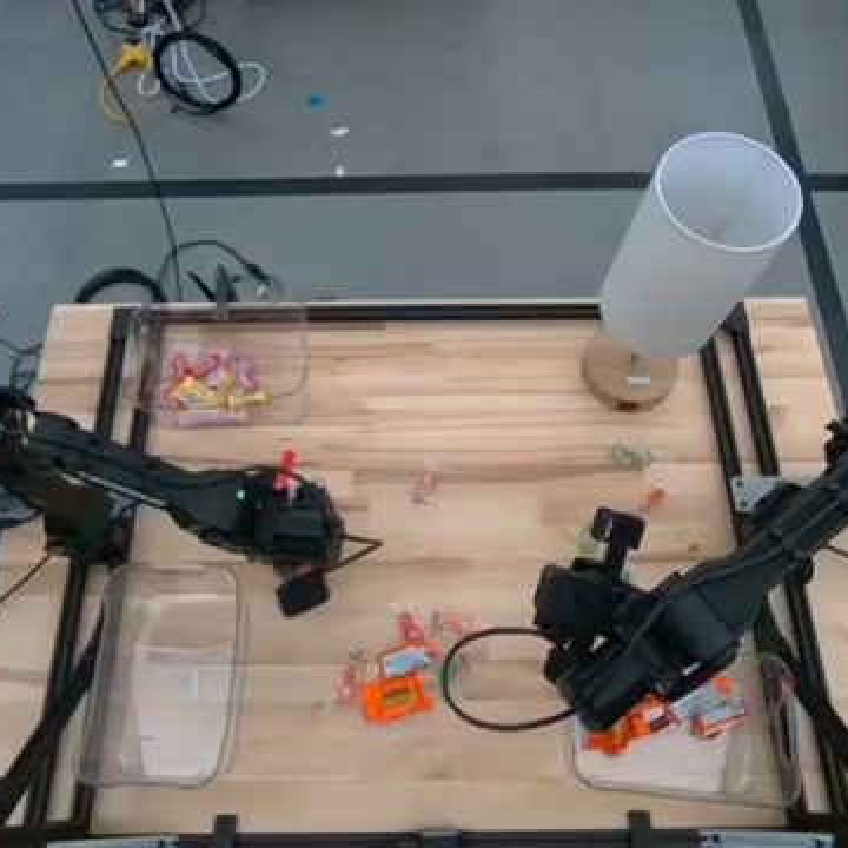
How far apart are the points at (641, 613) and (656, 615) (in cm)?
7.3
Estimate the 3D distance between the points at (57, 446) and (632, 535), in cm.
55.2
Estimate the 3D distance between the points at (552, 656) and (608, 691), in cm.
14.5
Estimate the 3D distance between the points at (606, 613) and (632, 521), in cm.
9.9
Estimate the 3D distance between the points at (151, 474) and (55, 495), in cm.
17.8
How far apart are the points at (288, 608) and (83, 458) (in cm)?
33.0
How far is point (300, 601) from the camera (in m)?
0.912
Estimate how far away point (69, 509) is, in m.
0.866
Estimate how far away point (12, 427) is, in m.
0.727
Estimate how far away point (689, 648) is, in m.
0.588
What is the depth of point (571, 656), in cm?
74.3
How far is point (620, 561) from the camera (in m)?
0.767
